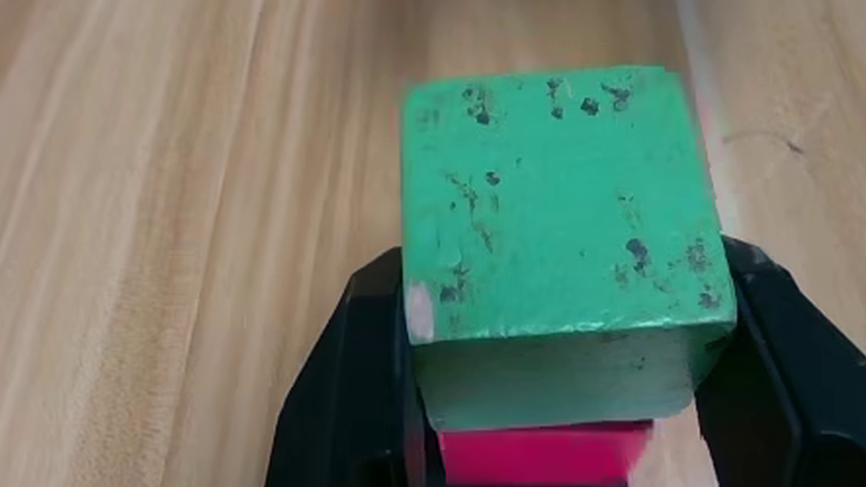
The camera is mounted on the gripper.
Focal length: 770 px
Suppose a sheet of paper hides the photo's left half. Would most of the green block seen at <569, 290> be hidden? no
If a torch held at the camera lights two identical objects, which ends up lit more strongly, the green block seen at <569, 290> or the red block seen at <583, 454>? the green block
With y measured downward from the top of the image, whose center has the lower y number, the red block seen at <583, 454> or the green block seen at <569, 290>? the green block
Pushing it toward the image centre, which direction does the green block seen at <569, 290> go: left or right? left
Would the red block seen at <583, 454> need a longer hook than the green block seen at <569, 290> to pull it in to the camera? yes
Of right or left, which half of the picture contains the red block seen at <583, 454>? right
